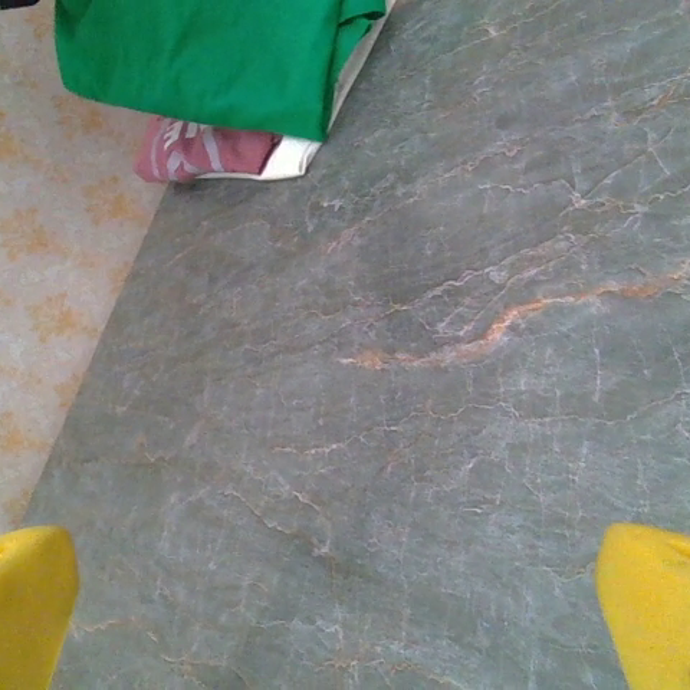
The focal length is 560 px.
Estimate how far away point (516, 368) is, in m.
0.244
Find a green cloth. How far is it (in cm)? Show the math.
Pixel: (223, 63)
Edge pixels: (61, 70), (339, 70)
Apparent span = 339 - 61 = 278 px
Real span ≈ 21.2 cm
Distance from the camera = focal length * real span / apparent span = 560 * 21.2 / 278 = 42.7 cm
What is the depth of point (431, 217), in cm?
31.1
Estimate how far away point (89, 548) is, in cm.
45.3
